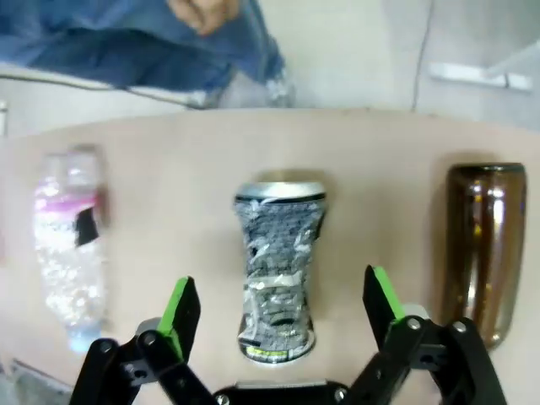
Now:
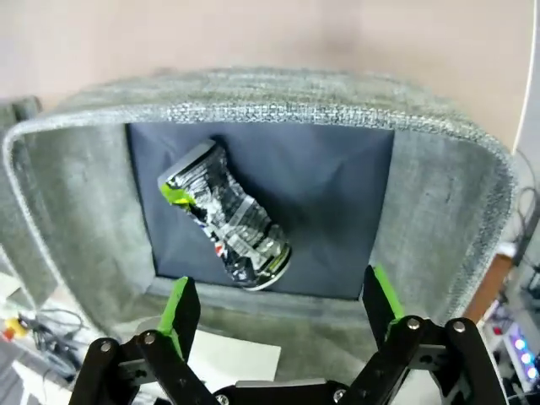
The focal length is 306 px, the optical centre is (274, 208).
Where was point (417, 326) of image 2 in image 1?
on the gripper
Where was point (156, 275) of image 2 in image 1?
out of view
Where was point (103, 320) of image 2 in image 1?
out of view
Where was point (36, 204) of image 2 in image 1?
out of view
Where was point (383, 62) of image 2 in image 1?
out of view
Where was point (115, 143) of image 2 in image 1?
out of view
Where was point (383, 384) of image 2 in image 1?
on the gripper
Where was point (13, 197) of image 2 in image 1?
out of view
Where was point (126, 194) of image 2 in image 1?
out of view
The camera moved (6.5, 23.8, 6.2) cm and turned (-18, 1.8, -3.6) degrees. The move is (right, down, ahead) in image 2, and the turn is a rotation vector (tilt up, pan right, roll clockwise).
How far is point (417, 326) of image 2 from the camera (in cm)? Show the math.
Same point in image 1: it moves with the camera, so can't triangulate
Depth ≈ 9.0 cm
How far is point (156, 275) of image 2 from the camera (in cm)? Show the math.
Same point in image 1: out of view, so can't triangulate
Depth ≈ 29.0 cm
